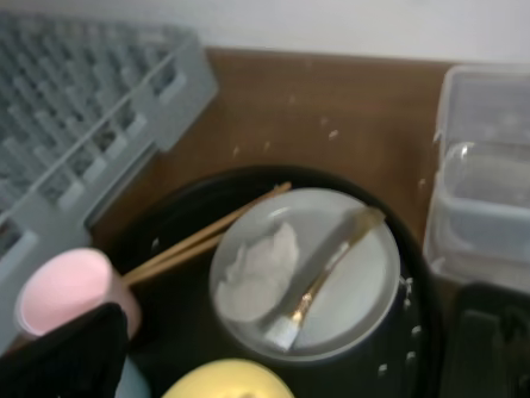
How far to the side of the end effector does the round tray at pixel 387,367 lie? Right by 6.7 centimeters
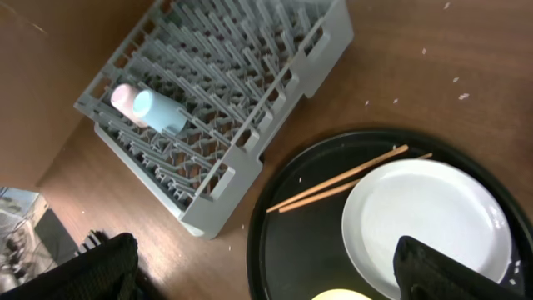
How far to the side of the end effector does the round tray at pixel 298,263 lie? Right by 5.0 centimeters
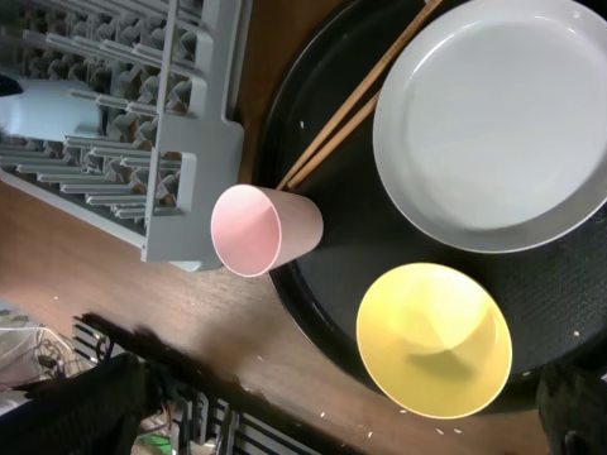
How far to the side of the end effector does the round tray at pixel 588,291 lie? Right by 18.0 centimeters
